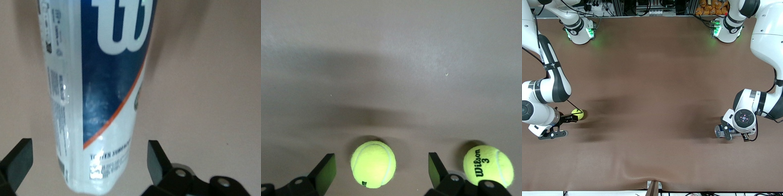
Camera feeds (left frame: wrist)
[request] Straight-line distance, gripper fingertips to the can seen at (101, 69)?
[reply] Something like 3.4 inches.
